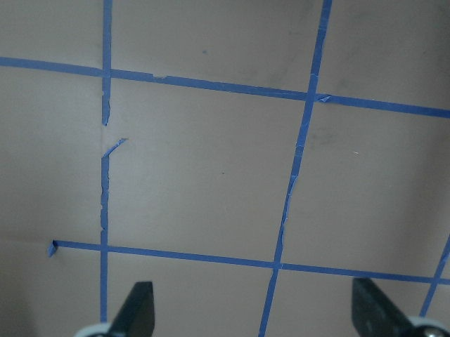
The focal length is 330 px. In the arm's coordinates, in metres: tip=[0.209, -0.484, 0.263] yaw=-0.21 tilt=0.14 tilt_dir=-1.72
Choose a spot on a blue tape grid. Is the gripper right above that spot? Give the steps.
Blue tape grid: pixel (105, 73)
Going straight down, the gripper lands at: (235, 164)
Gap right in the image ≈ -0.150 m
Gap up in the image ≈ 0.114 m
Image right, in the arm's axes = (cos(yaw), sin(yaw)) = (cos(-0.21), sin(-0.21)) = (0.978, -0.208)
Image up, in the arm's axes = (-sin(yaw), cos(yaw)) = (0.208, 0.978)
Move = gap right * image right + gap up * image up = -0.150 * (0.978, -0.208) + 0.114 * (0.208, 0.978) = (-0.123, 0.143) m
Goal = tip + move = (0.209, -0.484) + (-0.123, 0.143) = (0.086, -0.341) m
Length of the move = sqrt((-0.123)^2 + 0.143^2) = 0.189 m
Lined up (within 0.02 m)? 0.189 >= 0.02, so no
